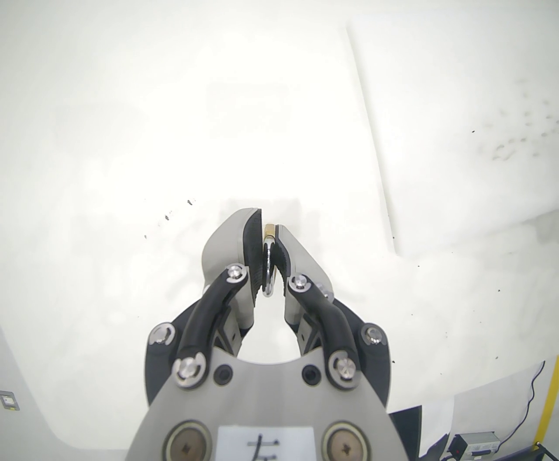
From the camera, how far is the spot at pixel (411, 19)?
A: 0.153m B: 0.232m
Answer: A
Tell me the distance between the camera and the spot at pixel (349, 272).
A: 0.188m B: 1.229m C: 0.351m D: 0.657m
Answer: A
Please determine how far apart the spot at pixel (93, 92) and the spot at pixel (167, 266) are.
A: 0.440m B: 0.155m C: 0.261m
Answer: B
